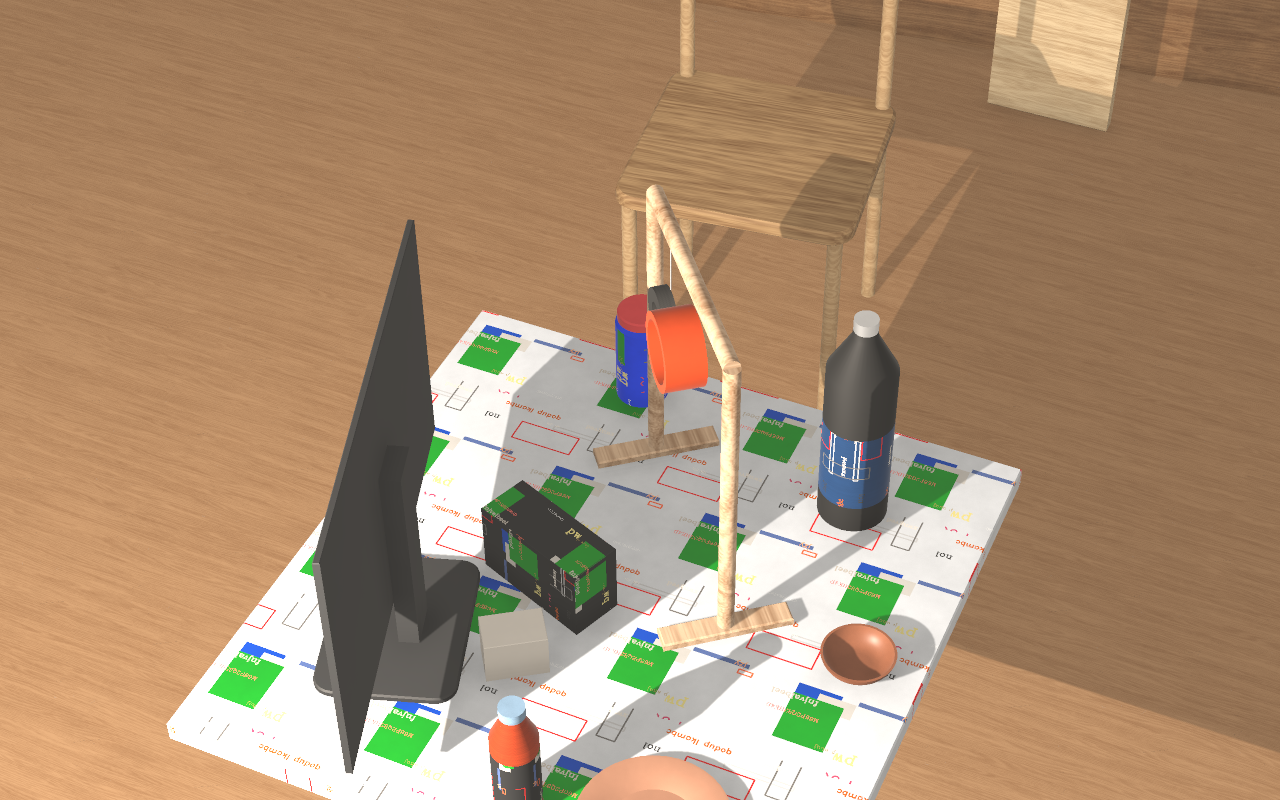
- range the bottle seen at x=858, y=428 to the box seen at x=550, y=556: 0.39 m
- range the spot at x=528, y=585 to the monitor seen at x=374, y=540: 0.28 m
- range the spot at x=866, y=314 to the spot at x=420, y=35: 2.80 m
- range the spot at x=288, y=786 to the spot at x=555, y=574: 1.19 m
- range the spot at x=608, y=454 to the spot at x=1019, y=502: 1.42 m
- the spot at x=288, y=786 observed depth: 3.62 m
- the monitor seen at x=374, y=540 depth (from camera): 2.46 m
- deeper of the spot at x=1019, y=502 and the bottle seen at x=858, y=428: the spot at x=1019, y=502
